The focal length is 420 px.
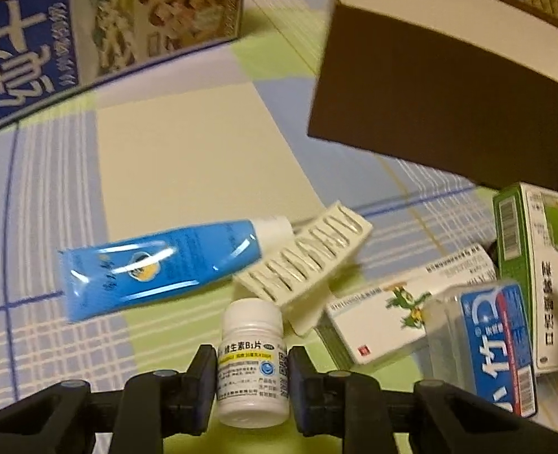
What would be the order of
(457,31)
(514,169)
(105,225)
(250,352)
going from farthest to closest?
(457,31)
(514,169)
(105,225)
(250,352)

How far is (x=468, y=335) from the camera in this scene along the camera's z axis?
0.613ft

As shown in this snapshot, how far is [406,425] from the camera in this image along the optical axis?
0.093 meters

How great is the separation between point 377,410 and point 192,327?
0.162 metres

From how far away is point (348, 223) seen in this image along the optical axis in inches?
9.25

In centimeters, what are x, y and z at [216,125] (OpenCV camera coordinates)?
(-5.1, -8.4, 33.7)

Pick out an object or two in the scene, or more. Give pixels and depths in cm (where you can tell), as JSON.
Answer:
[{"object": "clear-cased blue pack", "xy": [499, 340]}, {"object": "blue milk carton", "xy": [51, 7], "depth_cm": 26.1}, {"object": "blue tube", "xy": [157, 267], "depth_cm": 23.9}, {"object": "cream hair clip", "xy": [310, 256], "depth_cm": 22.1}, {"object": "small white pill bottle", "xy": [252, 368], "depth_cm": 13.8}, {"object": "white medicine box", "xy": [389, 318], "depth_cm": 21.9}]

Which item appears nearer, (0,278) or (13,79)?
(0,278)

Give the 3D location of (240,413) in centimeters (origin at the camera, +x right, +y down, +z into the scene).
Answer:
(-1.2, 6.1, 12.8)

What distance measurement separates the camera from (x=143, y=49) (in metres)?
0.359

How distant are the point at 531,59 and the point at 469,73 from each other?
0.307 m

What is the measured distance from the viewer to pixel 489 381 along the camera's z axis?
0.181 m

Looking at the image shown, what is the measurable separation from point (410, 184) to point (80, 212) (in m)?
0.251

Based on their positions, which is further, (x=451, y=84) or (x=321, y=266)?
(x=451, y=84)

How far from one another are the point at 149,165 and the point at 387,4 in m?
0.365

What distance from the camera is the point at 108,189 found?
0.915 feet

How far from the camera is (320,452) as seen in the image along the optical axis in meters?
0.193

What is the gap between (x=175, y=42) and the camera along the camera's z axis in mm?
380
